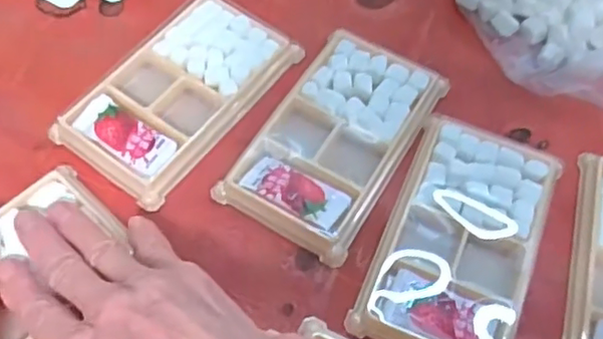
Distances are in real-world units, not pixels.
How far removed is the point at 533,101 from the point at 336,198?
13.9 centimetres

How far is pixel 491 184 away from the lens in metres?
0.350

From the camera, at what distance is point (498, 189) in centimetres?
34.8

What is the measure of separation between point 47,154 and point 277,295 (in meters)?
0.153

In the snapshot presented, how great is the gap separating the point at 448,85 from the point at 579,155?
0.281 feet

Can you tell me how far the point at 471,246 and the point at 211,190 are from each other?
142mm

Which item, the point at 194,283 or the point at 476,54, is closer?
the point at 194,283

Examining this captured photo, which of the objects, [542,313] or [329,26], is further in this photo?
[329,26]

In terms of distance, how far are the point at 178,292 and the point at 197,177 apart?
0.323 feet

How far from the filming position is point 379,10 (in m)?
0.425

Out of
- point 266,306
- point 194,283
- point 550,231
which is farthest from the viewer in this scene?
point 550,231

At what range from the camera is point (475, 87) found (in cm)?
39.1

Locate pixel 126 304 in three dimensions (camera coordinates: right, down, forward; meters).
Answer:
(-0.073, 0.056, 0.268)

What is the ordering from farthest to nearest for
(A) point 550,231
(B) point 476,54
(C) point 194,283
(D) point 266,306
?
(B) point 476,54 → (A) point 550,231 → (D) point 266,306 → (C) point 194,283

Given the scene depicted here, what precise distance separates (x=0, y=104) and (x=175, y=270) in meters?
0.173

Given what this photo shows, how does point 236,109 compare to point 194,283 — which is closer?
point 194,283

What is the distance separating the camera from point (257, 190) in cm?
34.2

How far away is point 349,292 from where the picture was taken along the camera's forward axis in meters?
0.328

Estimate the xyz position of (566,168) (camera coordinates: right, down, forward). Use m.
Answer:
(0.153, 0.000, 0.368)

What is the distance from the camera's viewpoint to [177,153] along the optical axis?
1.160 ft

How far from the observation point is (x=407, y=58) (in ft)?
1.305

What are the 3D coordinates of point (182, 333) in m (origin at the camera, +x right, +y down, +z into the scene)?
(-0.047, 0.065, 0.255)

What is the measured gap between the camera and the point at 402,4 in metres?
0.426
